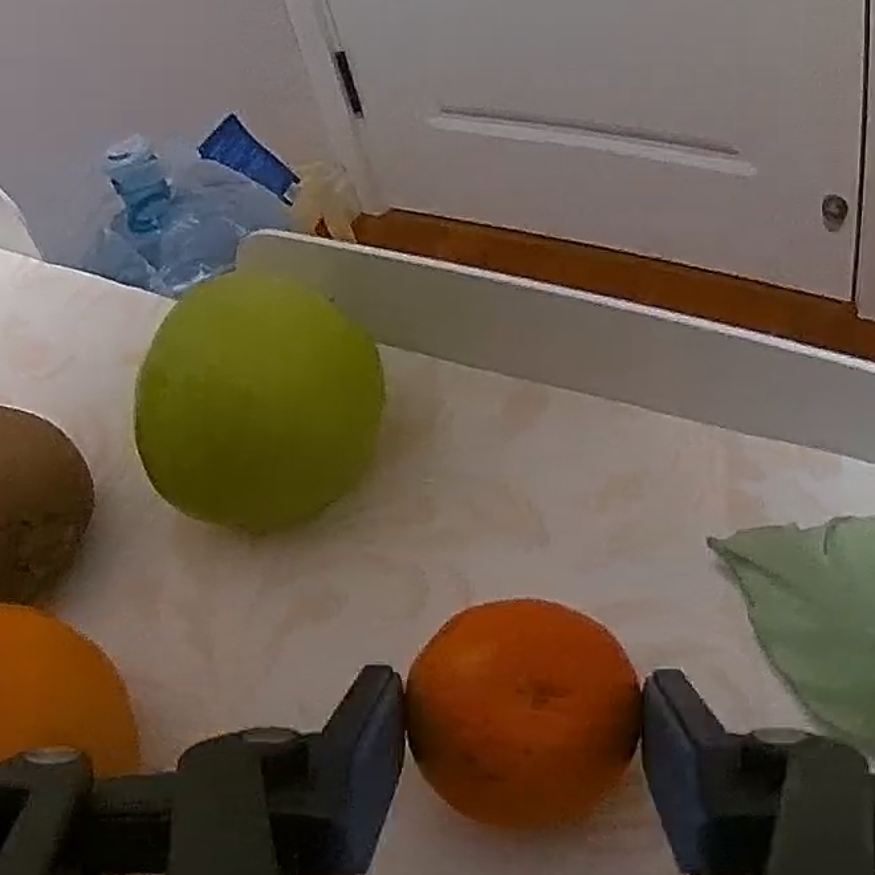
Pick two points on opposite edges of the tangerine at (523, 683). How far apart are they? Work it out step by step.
Physical size ≈ 3.5 cm
Edges: (523, 598), (523, 833)
Size in pixels = 833 - 598 = 235 px
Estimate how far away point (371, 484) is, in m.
0.220
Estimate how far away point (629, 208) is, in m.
1.351
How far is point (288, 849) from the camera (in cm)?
9.3
